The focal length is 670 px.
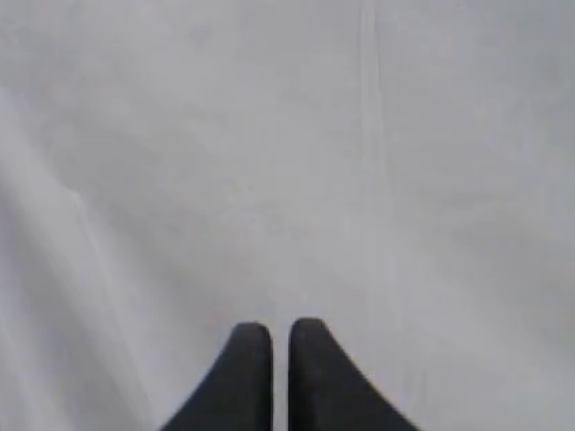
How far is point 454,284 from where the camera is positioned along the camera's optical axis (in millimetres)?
657

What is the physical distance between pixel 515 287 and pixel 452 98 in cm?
18.7

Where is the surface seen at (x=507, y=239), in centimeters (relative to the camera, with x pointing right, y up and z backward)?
(20.6, -2.2, -64.7)

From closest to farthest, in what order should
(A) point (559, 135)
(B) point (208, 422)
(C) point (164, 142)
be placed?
1. (B) point (208, 422)
2. (A) point (559, 135)
3. (C) point (164, 142)

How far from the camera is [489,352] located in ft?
2.14

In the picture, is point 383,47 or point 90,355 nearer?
point 383,47

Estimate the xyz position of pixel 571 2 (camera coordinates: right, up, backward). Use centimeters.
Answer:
(25.5, 19.2, -62.4)

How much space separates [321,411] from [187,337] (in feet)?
2.14

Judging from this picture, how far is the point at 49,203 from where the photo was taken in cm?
71.9

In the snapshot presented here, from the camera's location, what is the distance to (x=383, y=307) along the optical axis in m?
0.67

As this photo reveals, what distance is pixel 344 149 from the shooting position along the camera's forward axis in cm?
67.1

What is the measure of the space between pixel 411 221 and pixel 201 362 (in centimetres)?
26.6

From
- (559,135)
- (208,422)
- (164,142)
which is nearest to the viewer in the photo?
(208,422)

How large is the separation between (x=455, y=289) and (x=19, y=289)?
1.473ft

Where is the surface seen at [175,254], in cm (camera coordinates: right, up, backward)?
(-12.0, -4.2, -71.3)

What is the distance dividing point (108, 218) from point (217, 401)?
661 mm

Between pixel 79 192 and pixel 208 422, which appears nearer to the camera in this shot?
pixel 208 422

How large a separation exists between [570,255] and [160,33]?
17.72 inches

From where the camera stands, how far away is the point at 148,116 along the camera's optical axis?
69.8 centimetres

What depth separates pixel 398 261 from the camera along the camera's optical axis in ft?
2.19

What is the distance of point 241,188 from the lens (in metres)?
0.69

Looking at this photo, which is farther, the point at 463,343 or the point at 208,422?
the point at 463,343

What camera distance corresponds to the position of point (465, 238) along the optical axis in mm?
654
